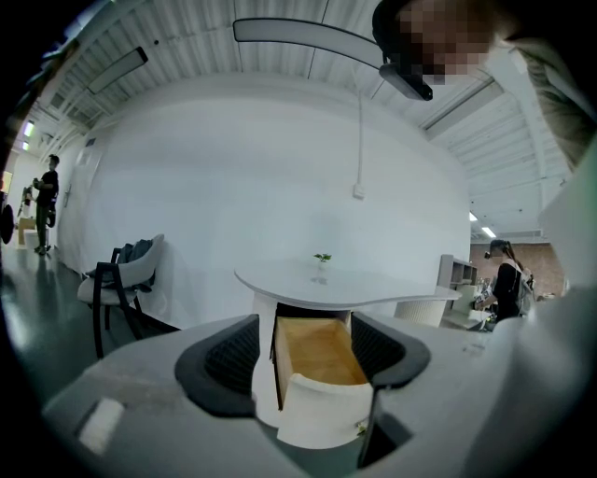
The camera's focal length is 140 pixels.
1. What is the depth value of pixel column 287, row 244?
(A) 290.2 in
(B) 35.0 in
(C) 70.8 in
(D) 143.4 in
(B)
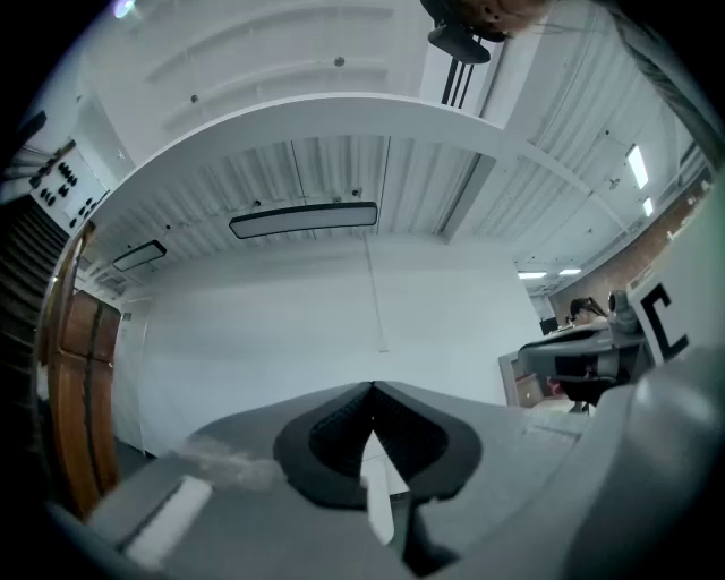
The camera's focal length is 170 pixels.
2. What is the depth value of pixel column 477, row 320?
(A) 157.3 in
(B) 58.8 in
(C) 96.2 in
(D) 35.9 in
(B)
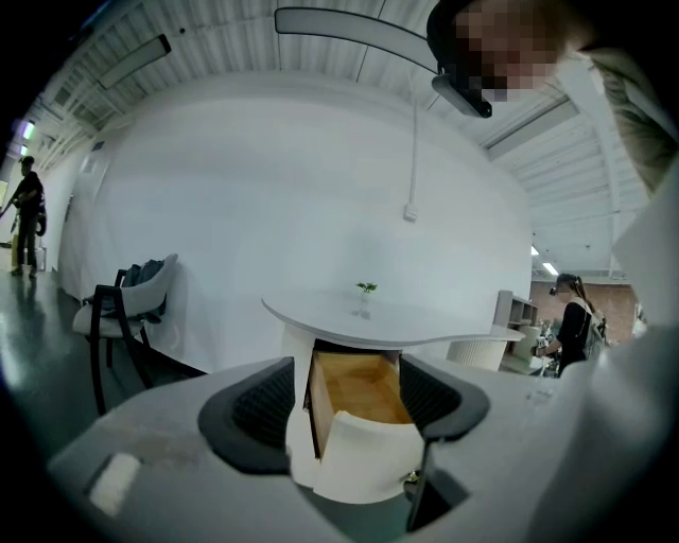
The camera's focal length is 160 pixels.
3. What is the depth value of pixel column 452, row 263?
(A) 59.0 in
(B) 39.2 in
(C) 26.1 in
(B)
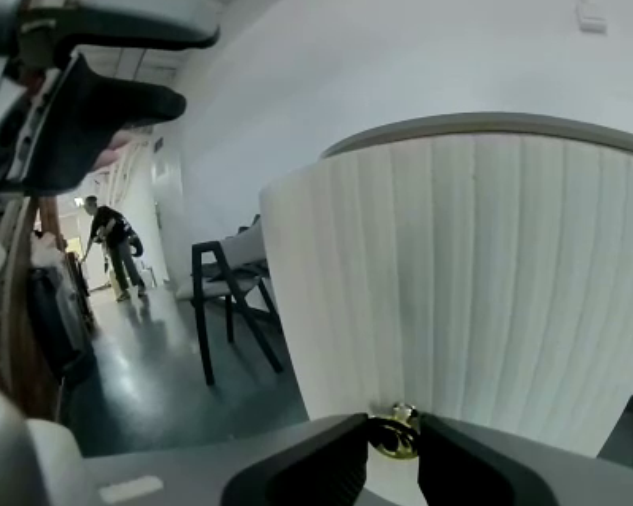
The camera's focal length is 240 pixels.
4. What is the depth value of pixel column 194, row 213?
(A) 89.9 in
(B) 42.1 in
(A)
